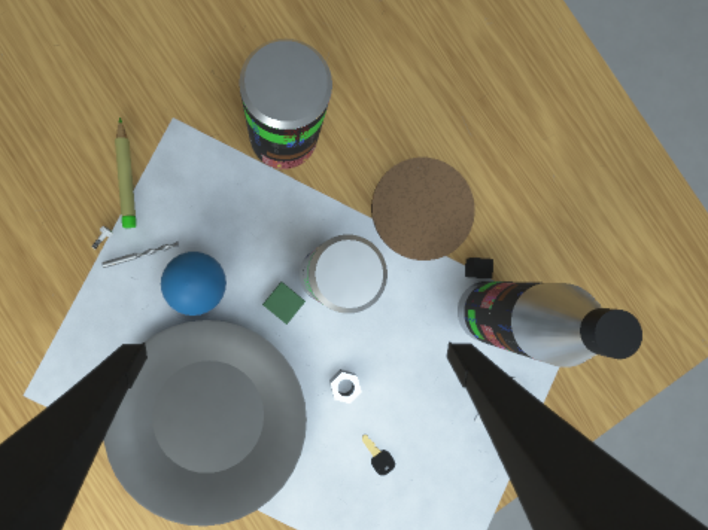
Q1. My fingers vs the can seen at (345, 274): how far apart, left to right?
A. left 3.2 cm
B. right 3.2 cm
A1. B. right 3.2 cm

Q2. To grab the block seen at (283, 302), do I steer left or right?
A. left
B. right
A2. A. left

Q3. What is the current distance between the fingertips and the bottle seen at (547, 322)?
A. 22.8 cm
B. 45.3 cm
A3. A. 22.8 cm

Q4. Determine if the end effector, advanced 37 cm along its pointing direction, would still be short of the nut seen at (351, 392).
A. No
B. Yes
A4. A. No

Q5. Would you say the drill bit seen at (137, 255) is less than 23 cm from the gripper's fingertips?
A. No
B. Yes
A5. A. No

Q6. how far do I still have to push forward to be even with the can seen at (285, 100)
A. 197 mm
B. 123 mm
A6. A. 197 mm

